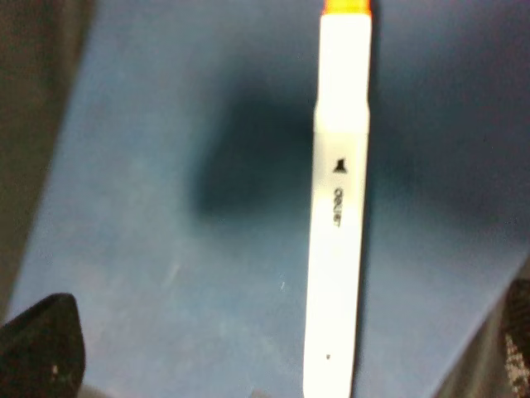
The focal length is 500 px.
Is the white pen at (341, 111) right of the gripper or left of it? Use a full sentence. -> With the gripper as reference, the white pen at (341, 111) sits to the right.
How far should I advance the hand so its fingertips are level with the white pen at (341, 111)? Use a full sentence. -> Along the gripper's pointing direction, the white pen at (341, 111) lies ahead of the fingertips by 55 mm.
